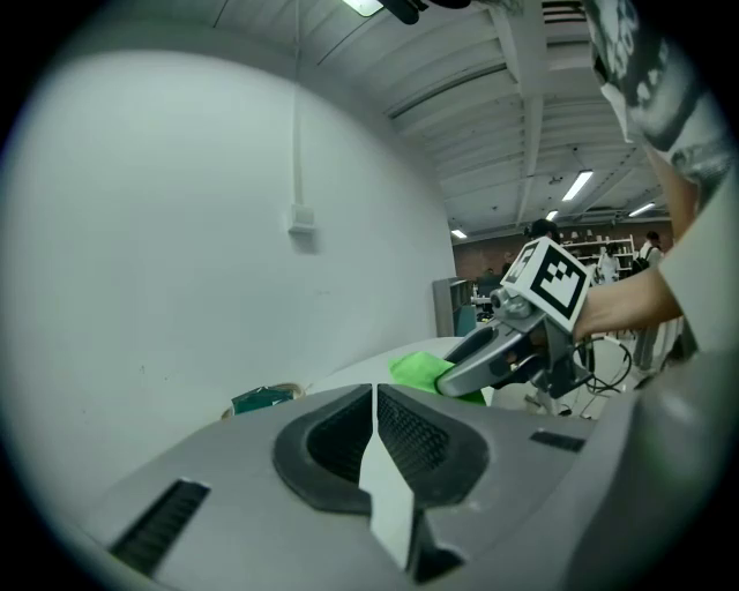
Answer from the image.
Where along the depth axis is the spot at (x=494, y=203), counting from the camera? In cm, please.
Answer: 315.5
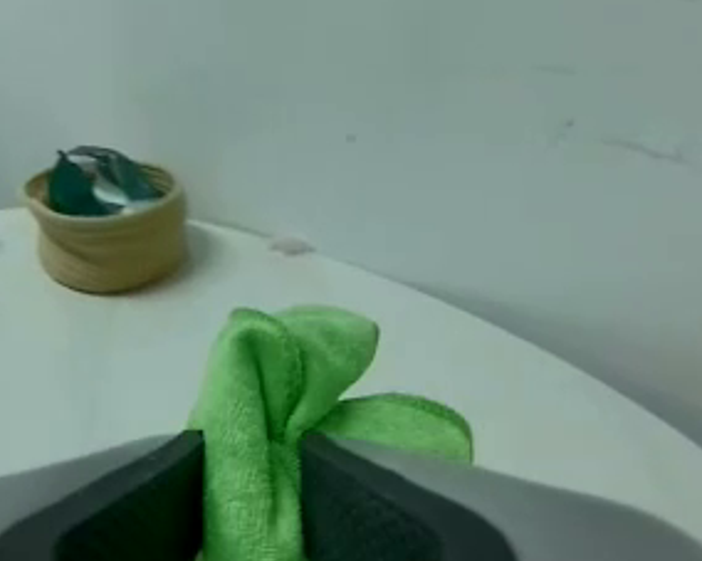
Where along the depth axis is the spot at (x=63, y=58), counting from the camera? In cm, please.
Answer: 38.8
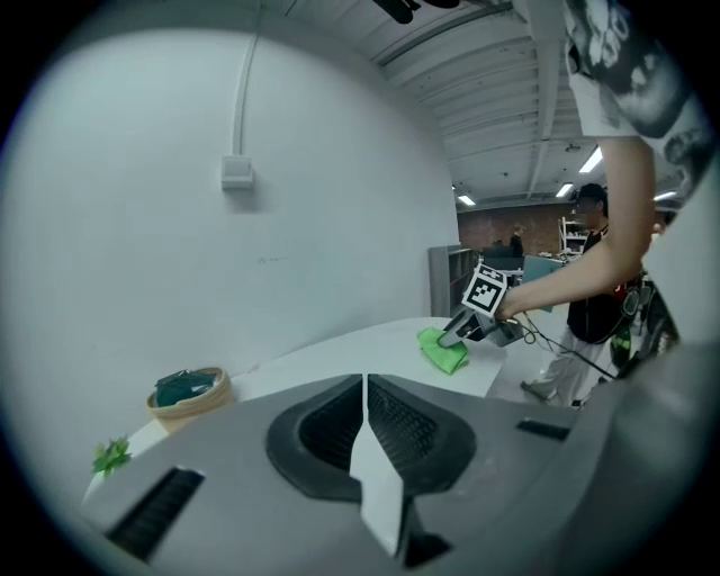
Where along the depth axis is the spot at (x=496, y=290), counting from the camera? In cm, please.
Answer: 26.8
